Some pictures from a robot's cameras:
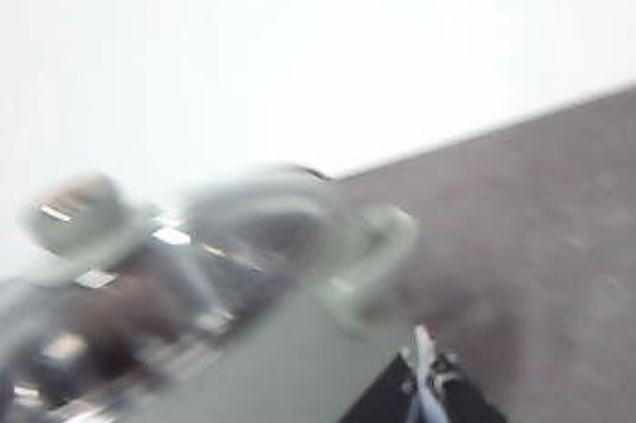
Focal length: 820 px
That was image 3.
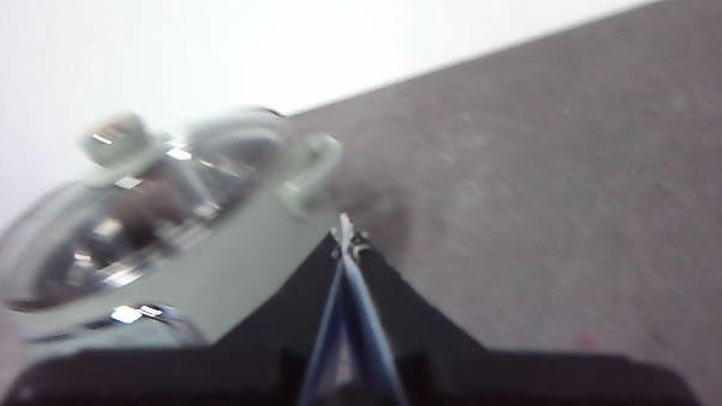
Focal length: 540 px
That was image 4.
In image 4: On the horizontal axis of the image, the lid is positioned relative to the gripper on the left.
